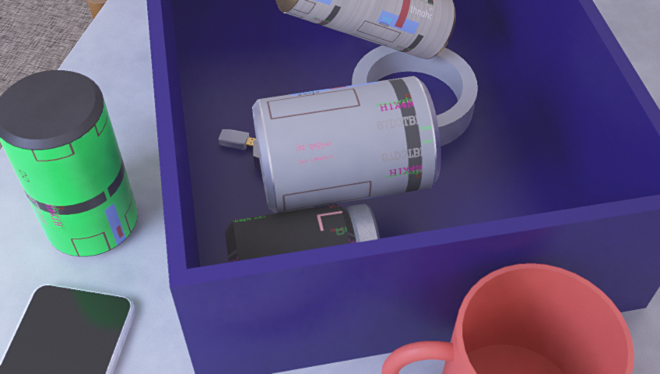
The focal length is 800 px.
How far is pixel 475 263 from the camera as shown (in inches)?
17.53

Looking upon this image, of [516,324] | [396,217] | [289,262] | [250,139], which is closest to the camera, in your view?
[289,262]

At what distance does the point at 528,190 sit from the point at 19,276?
1.208 feet

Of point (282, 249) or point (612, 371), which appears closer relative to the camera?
point (612, 371)

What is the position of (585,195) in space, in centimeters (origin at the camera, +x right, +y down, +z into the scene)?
(18.6, 0.7, 58.1)

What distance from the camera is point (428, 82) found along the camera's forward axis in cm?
66.2

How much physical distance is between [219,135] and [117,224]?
118 mm

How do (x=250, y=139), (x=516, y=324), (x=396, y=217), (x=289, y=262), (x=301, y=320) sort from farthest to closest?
(x=250, y=139) → (x=396, y=217) → (x=516, y=324) → (x=301, y=320) → (x=289, y=262)

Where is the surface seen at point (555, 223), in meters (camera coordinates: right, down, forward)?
(0.122, 0.020, 0.431)

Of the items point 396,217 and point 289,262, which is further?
point 396,217

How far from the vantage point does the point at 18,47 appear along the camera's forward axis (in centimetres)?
206.0

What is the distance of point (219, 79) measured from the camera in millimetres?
663

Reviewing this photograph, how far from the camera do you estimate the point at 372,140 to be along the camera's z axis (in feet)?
1.582

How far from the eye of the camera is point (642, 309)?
535 mm

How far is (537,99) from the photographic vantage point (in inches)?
25.29

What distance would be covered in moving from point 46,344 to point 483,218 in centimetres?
31.0

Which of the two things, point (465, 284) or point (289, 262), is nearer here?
point (289, 262)

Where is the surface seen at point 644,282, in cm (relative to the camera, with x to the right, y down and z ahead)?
(19.9, 6.0, 50.5)

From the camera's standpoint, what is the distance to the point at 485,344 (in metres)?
0.510

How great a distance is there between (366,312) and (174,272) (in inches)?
4.68

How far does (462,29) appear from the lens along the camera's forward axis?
702mm

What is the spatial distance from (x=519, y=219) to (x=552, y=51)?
0.216 m

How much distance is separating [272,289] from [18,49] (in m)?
1.850
